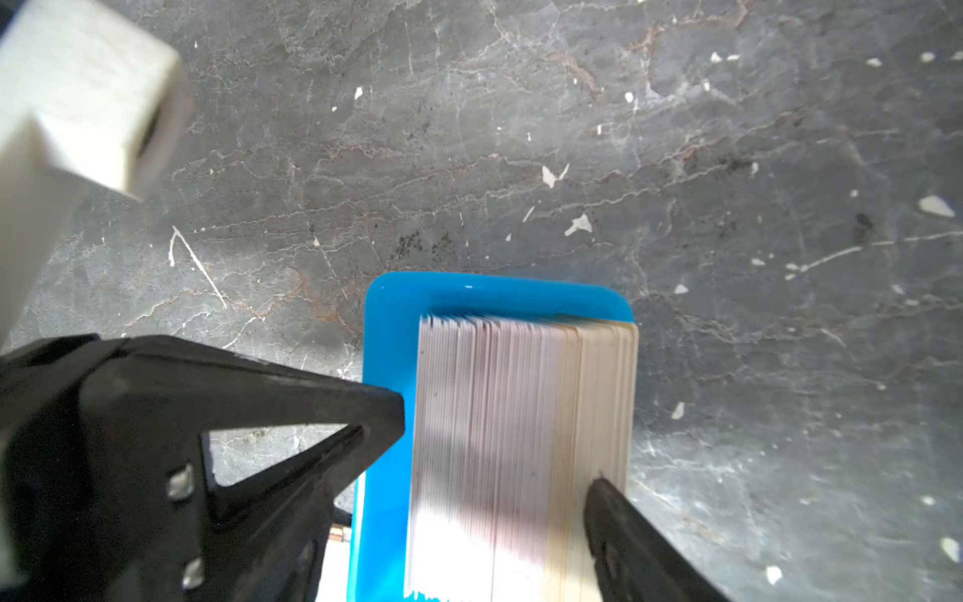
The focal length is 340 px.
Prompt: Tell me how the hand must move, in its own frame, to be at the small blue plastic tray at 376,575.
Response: Left 0.035 m; down 0.063 m; forward 0.012 m

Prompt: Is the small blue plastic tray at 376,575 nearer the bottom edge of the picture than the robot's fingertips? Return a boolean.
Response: True

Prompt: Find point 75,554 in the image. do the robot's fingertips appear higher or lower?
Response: Higher

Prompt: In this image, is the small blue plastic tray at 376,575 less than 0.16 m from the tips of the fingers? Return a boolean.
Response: True

